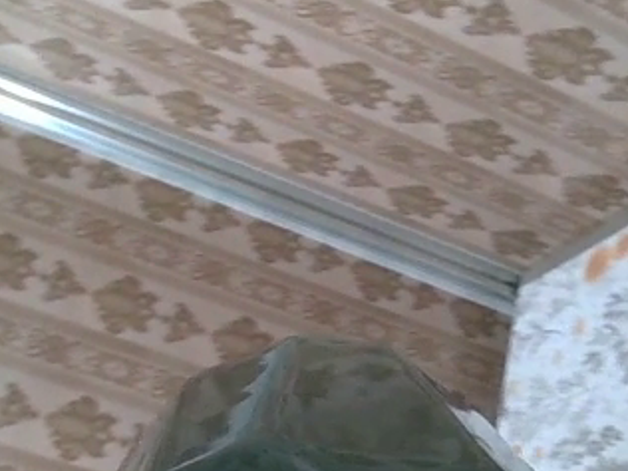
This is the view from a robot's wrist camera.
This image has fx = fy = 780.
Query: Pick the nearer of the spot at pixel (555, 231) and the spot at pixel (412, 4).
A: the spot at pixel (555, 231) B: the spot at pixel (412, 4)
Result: B
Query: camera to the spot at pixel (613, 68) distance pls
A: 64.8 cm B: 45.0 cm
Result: A
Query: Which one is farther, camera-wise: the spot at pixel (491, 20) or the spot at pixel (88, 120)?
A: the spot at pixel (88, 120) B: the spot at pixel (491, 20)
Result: A
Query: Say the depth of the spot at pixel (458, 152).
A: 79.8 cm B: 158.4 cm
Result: A
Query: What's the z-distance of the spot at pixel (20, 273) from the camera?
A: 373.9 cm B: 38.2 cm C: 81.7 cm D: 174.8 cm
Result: C
